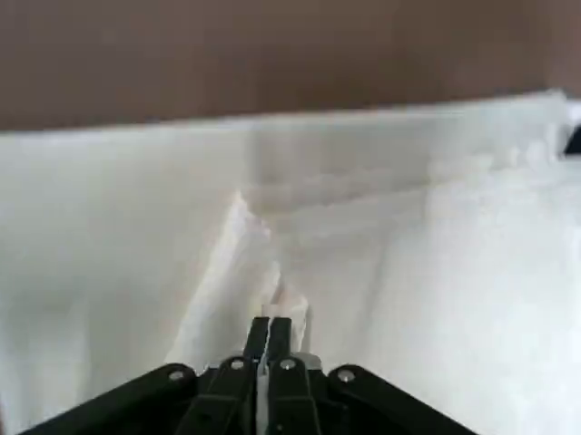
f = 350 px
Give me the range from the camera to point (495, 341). 21.4 centimeters.
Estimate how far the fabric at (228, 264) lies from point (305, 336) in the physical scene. 5.6 centimeters.
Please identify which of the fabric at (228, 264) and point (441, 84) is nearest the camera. The fabric at (228, 264).
